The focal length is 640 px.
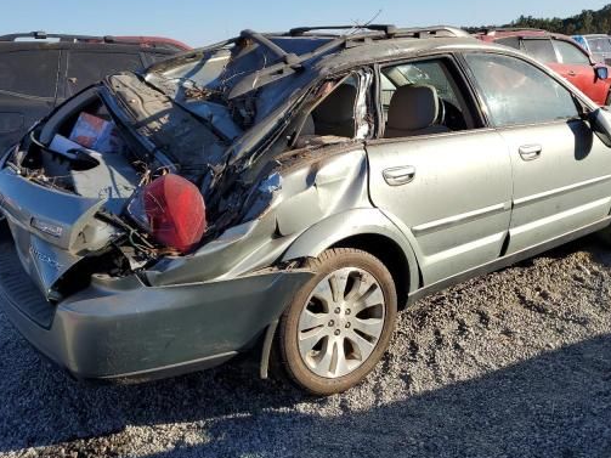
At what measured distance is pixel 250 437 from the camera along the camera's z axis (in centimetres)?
298

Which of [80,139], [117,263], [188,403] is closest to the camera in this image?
[117,263]

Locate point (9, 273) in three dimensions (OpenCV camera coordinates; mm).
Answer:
(-1531, 231, 3395)

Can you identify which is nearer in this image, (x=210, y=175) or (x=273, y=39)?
(x=210, y=175)

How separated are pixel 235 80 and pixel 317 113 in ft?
1.97

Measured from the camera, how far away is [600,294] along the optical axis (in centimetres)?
425

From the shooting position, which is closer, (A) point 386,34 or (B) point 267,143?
(B) point 267,143

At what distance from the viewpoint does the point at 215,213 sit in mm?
2974

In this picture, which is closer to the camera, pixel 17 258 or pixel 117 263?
pixel 117 263

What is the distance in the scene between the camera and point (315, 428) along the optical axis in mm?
3035

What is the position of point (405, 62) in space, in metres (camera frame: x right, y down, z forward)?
(0.56, -0.93, 3.57)

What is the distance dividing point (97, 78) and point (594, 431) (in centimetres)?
585

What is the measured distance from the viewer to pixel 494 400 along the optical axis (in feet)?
10.3

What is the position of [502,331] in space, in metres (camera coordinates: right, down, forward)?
(1.19, 0.61, 3.85)

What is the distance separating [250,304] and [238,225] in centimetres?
35

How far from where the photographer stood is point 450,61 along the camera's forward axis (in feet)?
12.3

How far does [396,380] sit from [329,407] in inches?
16.5

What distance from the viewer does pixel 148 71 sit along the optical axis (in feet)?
13.8

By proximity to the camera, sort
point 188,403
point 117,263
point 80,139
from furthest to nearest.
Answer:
point 80,139, point 188,403, point 117,263

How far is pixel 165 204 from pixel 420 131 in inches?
65.4

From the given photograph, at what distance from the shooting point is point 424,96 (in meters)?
3.69

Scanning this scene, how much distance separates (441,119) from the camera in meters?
3.83

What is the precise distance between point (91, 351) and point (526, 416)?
1972 mm
